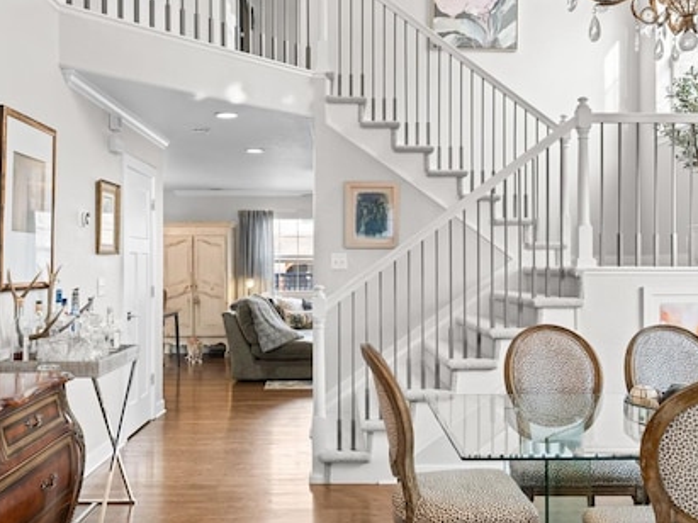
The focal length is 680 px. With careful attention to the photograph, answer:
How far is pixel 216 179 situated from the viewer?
29.1 ft

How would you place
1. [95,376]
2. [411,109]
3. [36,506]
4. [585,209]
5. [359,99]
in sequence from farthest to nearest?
[411,109], [359,99], [585,209], [95,376], [36,506]

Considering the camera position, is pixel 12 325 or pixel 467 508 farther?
pixel 12 325

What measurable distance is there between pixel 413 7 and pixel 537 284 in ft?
10.0

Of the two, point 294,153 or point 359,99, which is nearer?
point 359,99

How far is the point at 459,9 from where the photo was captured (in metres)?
6.30

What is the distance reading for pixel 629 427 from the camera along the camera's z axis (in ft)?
8.21

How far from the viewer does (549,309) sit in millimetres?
4037

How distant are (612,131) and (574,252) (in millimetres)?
2635

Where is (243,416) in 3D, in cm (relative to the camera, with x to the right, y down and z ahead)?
(-92, 136, 596)

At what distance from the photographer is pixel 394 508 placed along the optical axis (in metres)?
2.56

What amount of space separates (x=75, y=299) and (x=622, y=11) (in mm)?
5438

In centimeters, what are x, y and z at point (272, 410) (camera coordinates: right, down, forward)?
(-70, 137, 626)

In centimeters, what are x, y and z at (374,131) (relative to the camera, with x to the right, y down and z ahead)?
(19, -97, 508)

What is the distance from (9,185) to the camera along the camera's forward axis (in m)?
3.36

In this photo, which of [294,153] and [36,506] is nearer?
[36,506]

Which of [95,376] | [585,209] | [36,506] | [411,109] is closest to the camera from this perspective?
[36,506]

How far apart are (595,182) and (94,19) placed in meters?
4.49

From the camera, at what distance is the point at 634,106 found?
630cm

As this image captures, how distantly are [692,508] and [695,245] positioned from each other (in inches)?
118

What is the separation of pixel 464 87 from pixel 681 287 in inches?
114

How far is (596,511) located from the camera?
227cm

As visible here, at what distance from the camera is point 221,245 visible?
10.2 m
